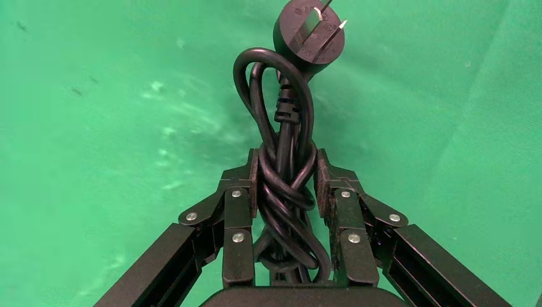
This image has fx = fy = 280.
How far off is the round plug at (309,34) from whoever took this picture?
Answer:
roughly 135 mm
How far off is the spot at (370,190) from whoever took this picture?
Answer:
roughly 238 mm
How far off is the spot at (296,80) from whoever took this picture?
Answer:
roughly 138 mm
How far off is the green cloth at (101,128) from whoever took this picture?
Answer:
roughly 220 mm
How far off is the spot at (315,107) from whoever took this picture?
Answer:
roughly 225 mm
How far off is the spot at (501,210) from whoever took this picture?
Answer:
roughly 247 mm
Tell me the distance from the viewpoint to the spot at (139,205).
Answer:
roughly 230 mm
